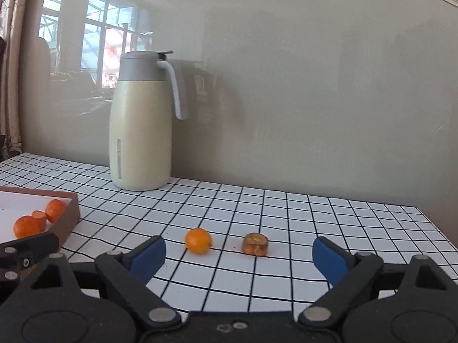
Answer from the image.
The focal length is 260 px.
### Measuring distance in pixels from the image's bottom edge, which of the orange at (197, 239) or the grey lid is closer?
The orange.

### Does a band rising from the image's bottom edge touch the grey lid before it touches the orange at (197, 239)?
No.

